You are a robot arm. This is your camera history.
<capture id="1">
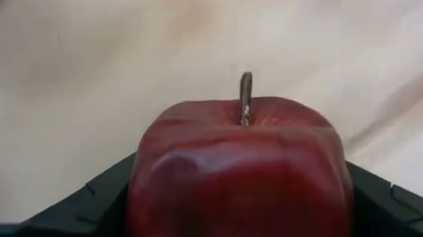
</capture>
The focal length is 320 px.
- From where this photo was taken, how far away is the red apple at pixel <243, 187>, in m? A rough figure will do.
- 0.06 m.
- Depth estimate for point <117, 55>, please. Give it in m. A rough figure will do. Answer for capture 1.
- 0.14 m.
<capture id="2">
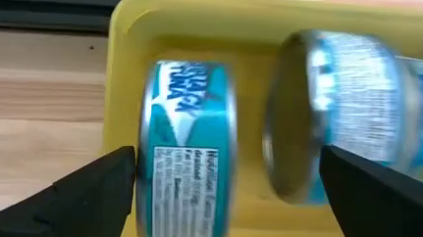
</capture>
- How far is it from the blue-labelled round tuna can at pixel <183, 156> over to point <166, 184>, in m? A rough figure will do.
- 0.01 m.
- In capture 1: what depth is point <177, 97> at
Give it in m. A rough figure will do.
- 0.14 m.
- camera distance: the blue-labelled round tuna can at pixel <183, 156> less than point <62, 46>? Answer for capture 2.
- Yes.
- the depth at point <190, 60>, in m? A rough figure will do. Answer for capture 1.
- 0.14 m.
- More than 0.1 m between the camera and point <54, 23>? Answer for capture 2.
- Yes.
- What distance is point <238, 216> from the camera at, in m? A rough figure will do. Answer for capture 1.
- 0.06 m.
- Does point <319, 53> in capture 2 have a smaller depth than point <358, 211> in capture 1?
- No.
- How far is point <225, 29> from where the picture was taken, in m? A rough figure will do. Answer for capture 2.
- 0.17 m.
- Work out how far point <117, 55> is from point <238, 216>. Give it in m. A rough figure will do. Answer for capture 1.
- 0.10 m.
